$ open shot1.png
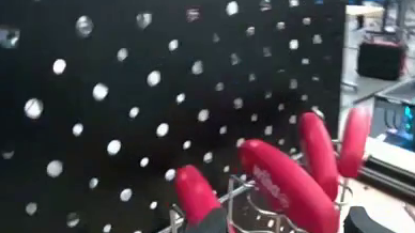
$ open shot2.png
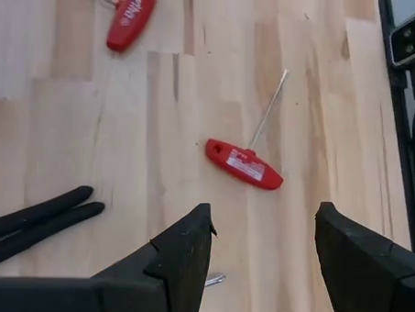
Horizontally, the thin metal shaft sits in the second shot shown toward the right.
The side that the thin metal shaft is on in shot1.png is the right.
